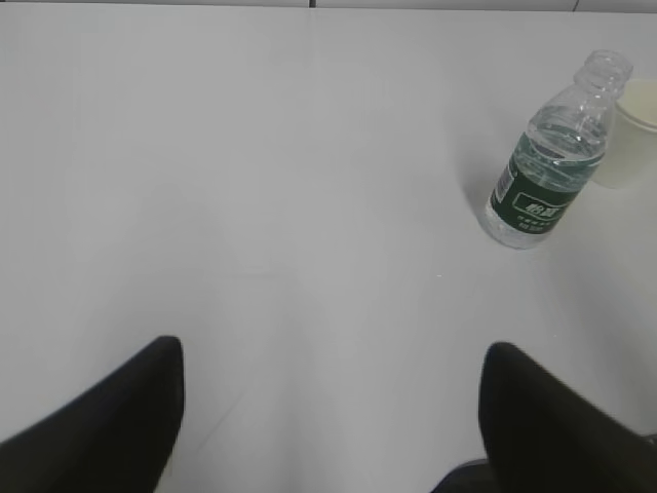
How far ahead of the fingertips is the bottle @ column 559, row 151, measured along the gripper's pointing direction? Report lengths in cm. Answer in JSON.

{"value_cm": 25.3}

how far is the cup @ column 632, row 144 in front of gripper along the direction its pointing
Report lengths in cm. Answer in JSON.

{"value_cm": 34.4}

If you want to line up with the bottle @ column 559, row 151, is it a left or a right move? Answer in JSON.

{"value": "right"}

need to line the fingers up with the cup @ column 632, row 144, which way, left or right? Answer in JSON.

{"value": "right"}

